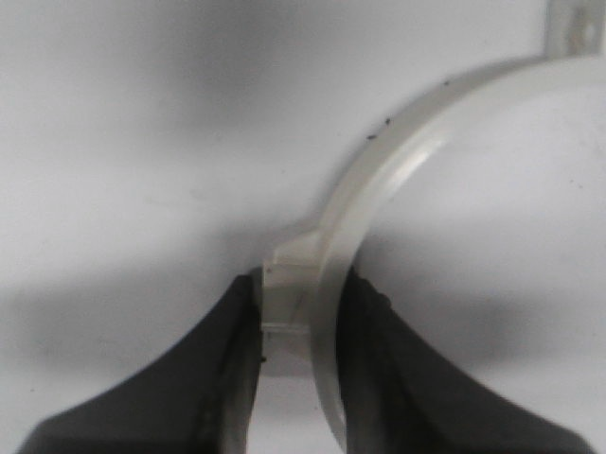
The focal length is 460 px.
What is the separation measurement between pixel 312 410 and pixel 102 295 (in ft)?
0.217

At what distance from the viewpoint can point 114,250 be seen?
117mm

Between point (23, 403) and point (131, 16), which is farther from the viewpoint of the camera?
point (23, 403)

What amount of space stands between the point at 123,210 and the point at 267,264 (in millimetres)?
38

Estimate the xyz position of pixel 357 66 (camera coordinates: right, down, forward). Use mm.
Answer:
(13, -33, 112)

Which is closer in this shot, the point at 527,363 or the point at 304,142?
the point at 304,142

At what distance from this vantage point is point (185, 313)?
0.404 feet

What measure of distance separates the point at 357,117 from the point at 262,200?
3.1cm

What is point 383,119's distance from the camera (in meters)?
0.115

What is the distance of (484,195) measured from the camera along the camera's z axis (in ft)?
0.401

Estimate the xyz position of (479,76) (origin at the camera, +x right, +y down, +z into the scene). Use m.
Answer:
(0.043, -0.032, 0.114)

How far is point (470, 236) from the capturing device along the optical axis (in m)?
0.125

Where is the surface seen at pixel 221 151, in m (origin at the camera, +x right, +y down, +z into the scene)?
(-0.020, -0.013, 0.114)

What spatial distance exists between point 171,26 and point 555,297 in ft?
0.403

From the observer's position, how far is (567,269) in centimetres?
12.9

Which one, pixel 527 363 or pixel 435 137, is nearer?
pixel 435 137

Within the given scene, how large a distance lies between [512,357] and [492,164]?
5.7cm

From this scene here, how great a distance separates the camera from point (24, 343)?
0.121 meters

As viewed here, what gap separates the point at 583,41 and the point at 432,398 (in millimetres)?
96

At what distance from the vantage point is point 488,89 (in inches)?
4.30

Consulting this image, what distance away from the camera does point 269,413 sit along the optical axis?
0.434ft
